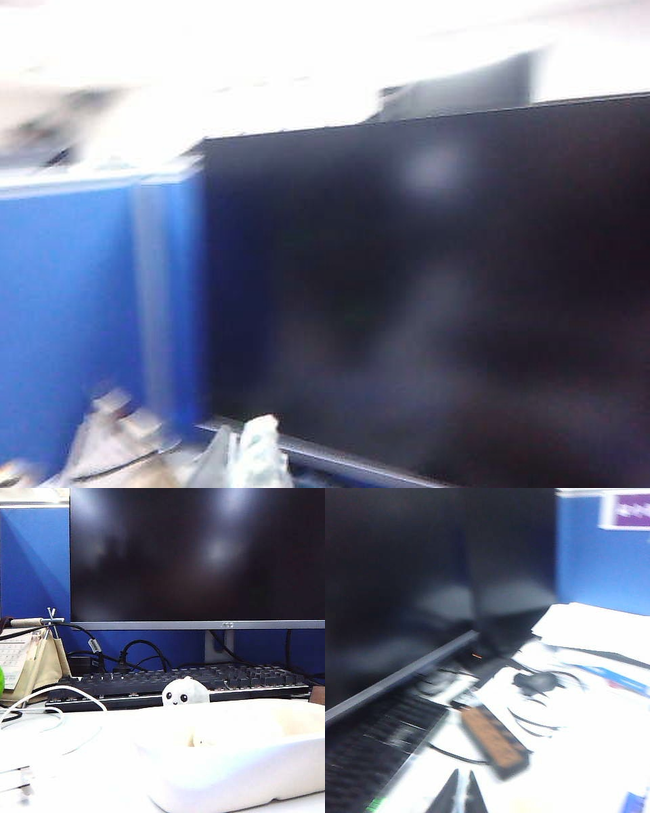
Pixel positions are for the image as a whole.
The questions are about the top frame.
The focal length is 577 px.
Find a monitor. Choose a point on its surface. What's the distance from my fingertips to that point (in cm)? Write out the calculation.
Where the fingertips would meet: at (236, 432), depth ≈ 9.6 cm
Monitor: at (449, 300), depth ≈ 51.5 cm
Forward = object depth - fingertip depth = 51.5 - 9.6 = 41.9 cm
Right of the fingertips ≈ 15.0 cm
Down from the fingertips ≈ 4.5 cm
Total distance = √(forward² + right² + down²) = √(41.9² + 15.0² + 4.5²) = 44.7 cm
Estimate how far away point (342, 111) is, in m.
3.606
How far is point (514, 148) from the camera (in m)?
0.464
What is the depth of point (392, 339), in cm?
55.2
